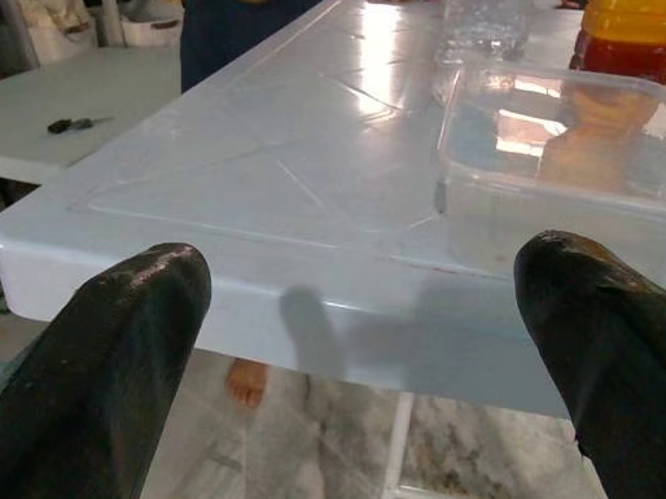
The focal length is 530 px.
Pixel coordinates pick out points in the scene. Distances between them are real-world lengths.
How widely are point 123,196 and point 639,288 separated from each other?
0.23 meters

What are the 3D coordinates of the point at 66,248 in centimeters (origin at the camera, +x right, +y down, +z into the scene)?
(-11.1, -0.1, 21.8)

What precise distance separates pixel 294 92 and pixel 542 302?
0.35 meters

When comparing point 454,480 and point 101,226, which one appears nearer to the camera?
point 101,226

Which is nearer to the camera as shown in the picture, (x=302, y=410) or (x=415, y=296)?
(x=415, y=296)

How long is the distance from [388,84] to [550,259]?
0.38 meters

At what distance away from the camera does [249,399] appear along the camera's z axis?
1.03m

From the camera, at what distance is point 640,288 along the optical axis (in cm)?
7.5

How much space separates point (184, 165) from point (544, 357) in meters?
0.24

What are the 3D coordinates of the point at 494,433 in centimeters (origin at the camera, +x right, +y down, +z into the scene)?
(30.5, 34.8, 100.0)

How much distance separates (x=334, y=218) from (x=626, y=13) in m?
0.24

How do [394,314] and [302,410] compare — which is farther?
[302,410]

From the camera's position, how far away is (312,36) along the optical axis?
0.59 meters

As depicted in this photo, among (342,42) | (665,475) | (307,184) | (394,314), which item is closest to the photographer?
(665,475)

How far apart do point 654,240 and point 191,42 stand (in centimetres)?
102.6

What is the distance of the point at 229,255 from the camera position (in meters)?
0.22

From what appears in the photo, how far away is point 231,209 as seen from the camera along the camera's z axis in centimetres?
25.1

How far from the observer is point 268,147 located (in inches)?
12.43

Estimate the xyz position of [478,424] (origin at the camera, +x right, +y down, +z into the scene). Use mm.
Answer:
(279, 335, 1013)

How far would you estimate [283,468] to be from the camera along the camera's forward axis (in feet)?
3.04

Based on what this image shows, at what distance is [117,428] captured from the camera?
6.6 cm

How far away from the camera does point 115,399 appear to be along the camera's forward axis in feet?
0.21

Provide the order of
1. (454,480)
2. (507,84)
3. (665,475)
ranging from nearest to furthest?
(665,475), (507,84), (454,480)
